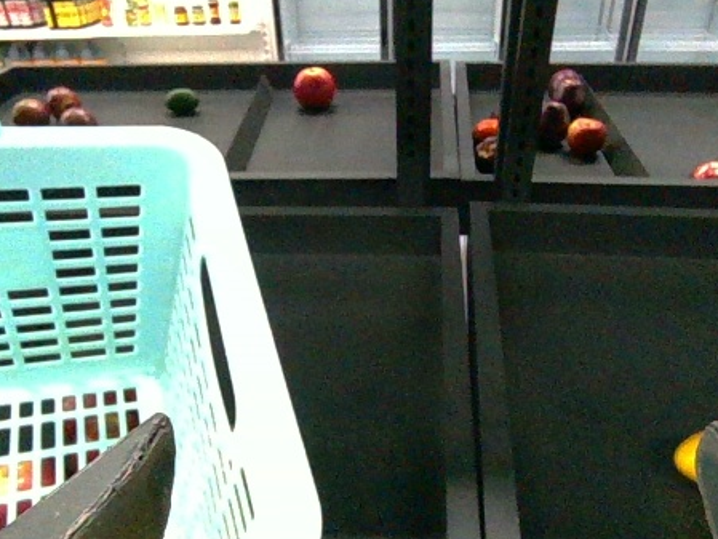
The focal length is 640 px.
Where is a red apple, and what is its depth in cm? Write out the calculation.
Location: (314, 87)
Endpoints: (315, 67), (315, 112)
Apparent size = 112 - 67 = 45 px
Real size ~ 9.4 cm
Distance = focal length * real size / apparent size = 640 * 9.4 / 45 = 133.7 cm
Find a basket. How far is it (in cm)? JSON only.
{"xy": [64, 309], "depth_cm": 40.5}
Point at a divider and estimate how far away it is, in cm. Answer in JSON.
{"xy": [466, 437], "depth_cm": 55.2}
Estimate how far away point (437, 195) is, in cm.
93.5
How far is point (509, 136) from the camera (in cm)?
87.1
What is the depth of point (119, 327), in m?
0.425
